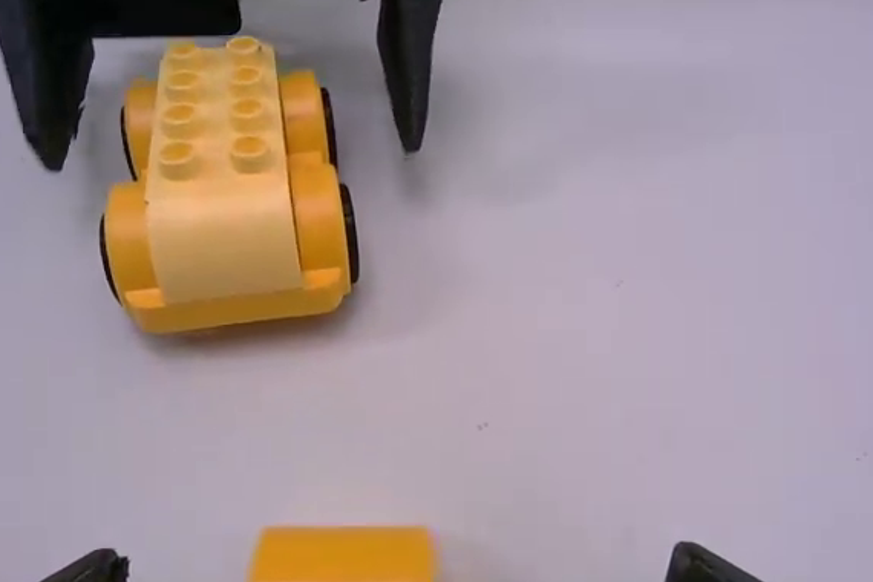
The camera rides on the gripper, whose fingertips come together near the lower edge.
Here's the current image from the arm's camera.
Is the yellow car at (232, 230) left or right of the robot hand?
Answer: left
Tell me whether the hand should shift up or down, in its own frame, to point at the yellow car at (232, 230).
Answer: up
